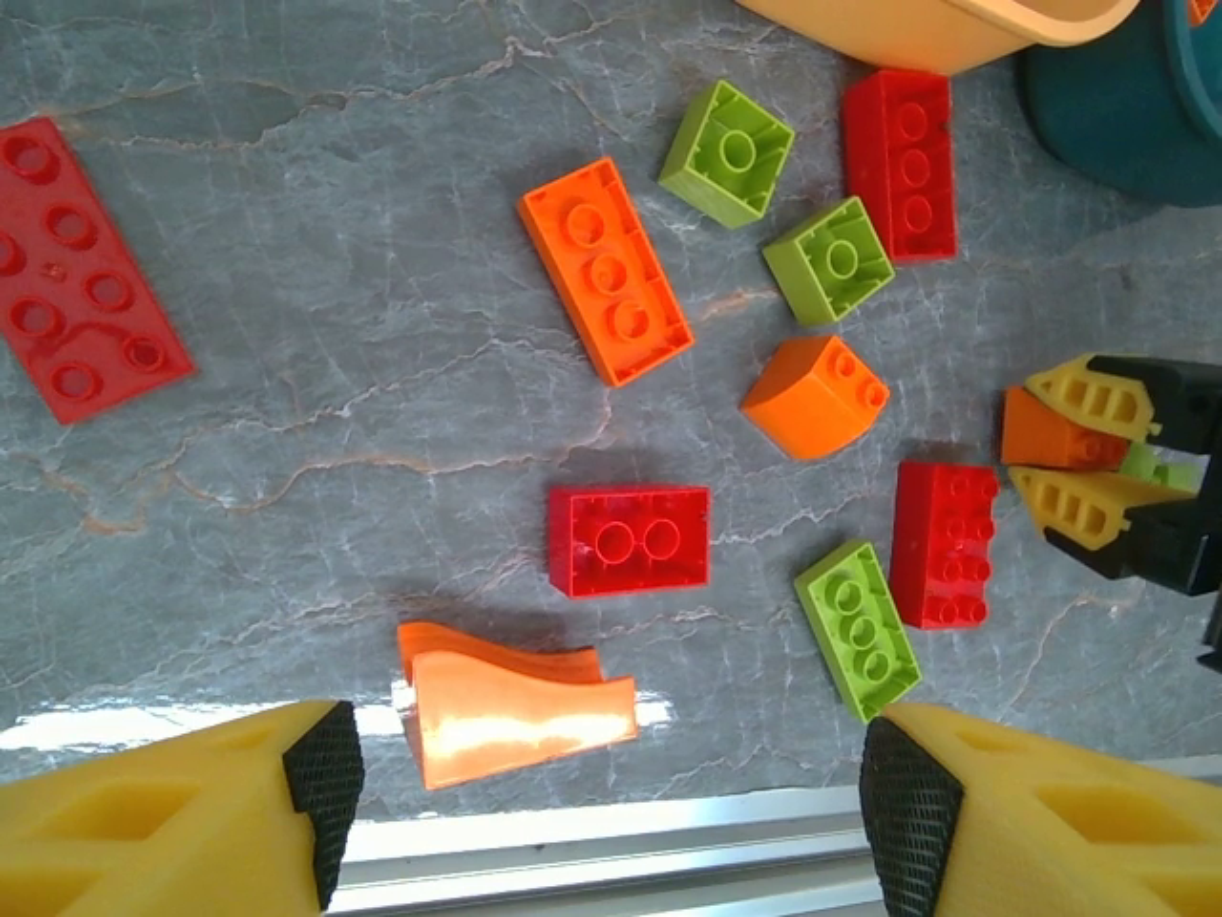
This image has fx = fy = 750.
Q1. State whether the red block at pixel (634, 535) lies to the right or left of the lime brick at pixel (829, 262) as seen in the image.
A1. left

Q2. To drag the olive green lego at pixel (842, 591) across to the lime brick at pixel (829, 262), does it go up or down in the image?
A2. up

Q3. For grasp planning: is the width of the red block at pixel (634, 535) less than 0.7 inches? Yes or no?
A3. no

